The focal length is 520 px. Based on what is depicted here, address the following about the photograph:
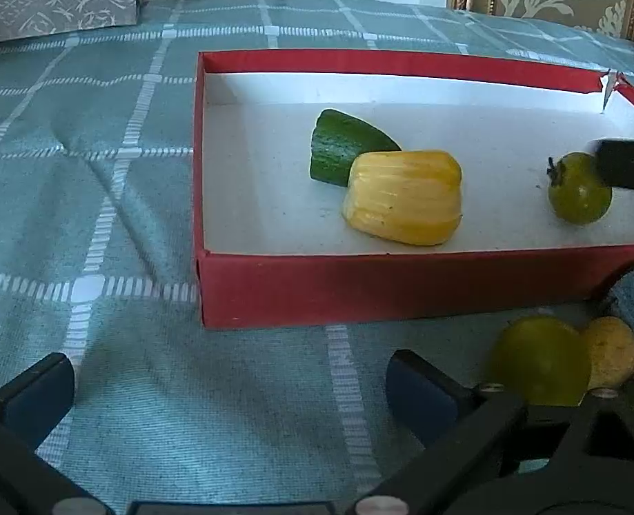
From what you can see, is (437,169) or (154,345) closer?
(154,345)

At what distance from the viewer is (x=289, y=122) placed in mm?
292

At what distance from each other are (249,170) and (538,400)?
0.17 m

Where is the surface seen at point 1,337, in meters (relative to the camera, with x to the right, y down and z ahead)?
(-0.109, 0.030, 0.155)

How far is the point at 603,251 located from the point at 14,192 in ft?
0.86

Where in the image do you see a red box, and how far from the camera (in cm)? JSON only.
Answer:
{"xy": [443, 290], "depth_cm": 17.5}

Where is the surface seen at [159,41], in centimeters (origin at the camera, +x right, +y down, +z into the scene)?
(-13.2, -18.7, 40.2)

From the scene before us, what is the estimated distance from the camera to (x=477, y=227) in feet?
0.76

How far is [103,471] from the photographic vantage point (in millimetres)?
127

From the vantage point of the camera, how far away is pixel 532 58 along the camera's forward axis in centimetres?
47.1

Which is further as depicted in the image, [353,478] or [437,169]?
[437,169]

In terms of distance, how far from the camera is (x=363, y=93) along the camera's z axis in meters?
0.32

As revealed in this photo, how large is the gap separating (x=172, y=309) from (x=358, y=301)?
0.212ft

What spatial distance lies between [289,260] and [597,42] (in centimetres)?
65.8

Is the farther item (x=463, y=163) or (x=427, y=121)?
(x=427, y=121)

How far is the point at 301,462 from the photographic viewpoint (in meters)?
0.14

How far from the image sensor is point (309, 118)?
29.8 centimetres

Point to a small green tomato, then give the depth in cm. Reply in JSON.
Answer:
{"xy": [578, 193], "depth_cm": 22.7}

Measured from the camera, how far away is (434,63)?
1.064 feet
